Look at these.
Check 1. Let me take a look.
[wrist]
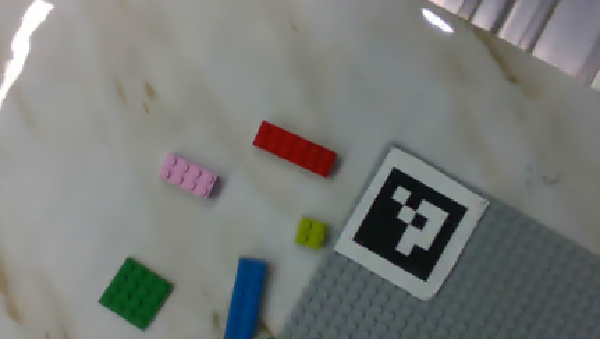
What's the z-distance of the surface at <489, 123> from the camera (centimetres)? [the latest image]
37.9 cm from the camera.
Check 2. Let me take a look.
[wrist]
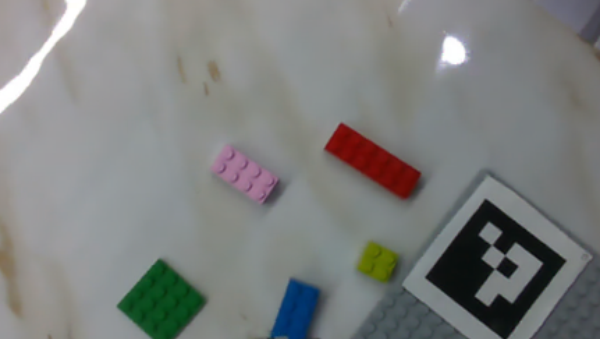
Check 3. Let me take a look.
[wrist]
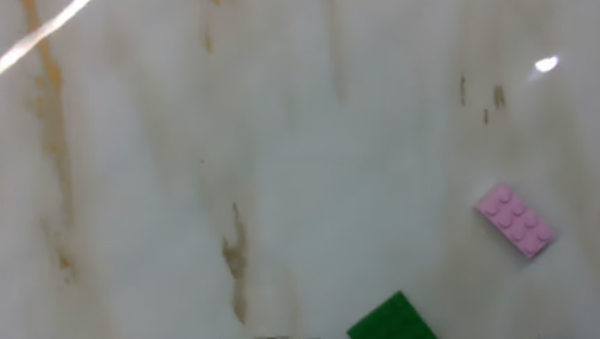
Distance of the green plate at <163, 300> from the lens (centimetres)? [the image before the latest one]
It's roughly 31.5 cm from the lens.
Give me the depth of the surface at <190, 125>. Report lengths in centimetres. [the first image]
The camera is 37.6 cm from the surface at <190, 125>.
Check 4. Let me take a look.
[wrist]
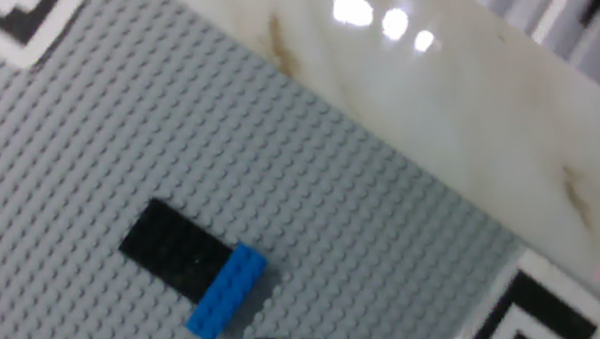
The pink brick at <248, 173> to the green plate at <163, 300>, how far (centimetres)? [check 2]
My estimate is 7.7 cm.
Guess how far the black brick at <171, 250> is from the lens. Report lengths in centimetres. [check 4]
Approximately 30.8 cm.
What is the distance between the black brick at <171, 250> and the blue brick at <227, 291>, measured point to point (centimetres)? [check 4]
My estimate is 3.4 cm.
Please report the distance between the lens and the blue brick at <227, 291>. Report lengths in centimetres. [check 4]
It's about 30.3 cm away.
